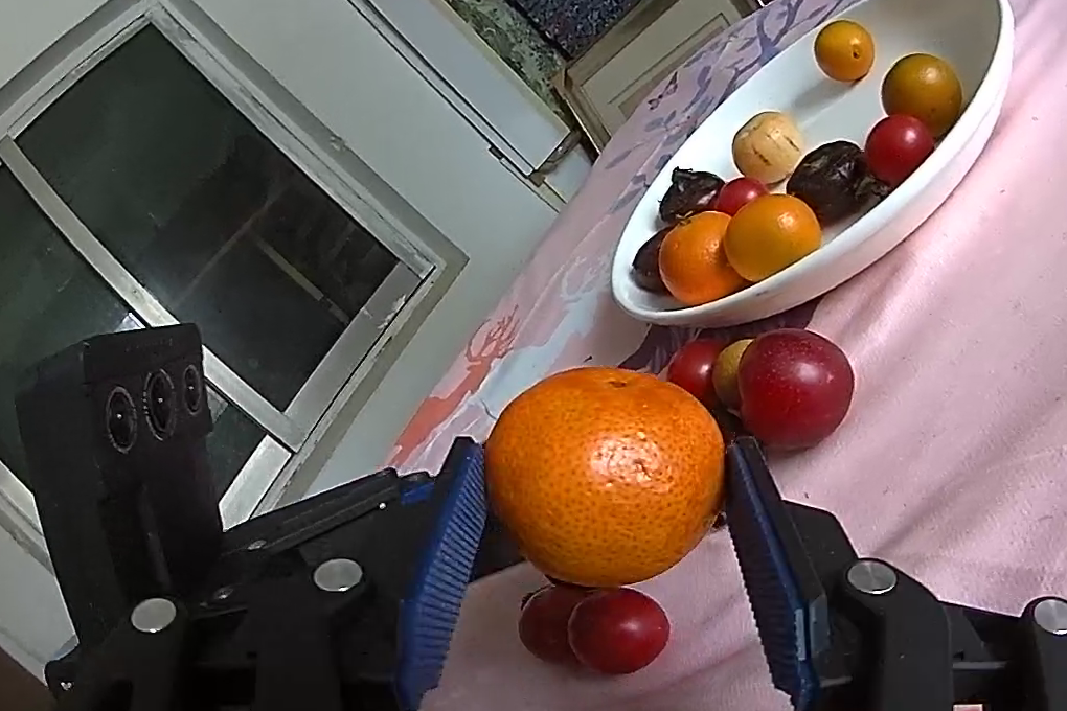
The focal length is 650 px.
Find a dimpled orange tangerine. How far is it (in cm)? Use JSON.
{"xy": [604, 463], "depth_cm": 11.1}
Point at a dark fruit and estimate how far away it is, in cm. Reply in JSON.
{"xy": [615, 633], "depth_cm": 17.5}
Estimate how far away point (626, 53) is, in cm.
153.1
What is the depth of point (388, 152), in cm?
150.0
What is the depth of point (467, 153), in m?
1.617
